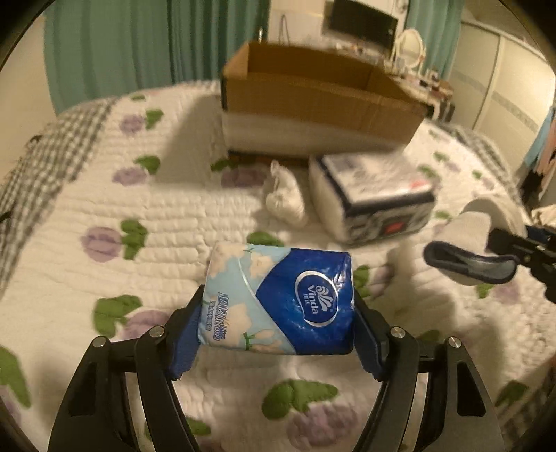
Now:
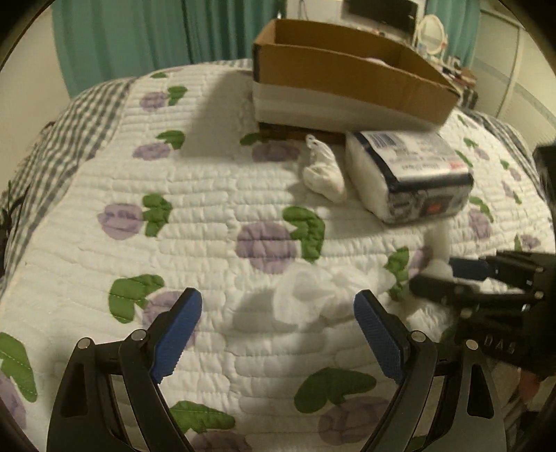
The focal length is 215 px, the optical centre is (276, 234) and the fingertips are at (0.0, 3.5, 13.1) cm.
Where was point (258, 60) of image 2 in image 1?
[225, 92]
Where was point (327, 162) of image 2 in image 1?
[289, 188]
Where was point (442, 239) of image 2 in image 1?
[405, 254]
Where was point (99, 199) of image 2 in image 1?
[81, 222]
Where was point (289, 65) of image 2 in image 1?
[256, 96]
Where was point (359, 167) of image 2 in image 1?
[319, 192]
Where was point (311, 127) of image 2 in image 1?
[277, 152]
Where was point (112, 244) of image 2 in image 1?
[93, 266]
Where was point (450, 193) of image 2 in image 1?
[410, 211]
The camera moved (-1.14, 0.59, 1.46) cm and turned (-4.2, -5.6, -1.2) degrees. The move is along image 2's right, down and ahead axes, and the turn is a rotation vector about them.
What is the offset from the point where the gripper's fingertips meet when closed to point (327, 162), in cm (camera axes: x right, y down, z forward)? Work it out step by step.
Match in image 1: (289, 188)
Lens distortion: too large to triangulate
Depth by eye: about 16.7 cm
Right of the camera: about 4.2 cm
Down from the camera: about -5.9 cm
Offset = (right, down, depth) - fingertips = (4.2, -5.9, 16.7) - (0.0, 3.5, 13.1) = (4.2, -9.4, 3.6) cm
Between the fingers? no
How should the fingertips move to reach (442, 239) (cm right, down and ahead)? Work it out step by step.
Match in image 1: (405, 254)
Lens distortion: too large to triangulate
Depth by eye: about 14.8 cm
Right of the camera: about 14.6 cm
Down from the camera: about 0.4 cm
Offset = (right, down, depth) - fingertips = (14.6, 0.4, 14.8) - (0.0, 3.5, 13.1) = (14.6, -3.1, 1.7) cm
Between the fingers? no
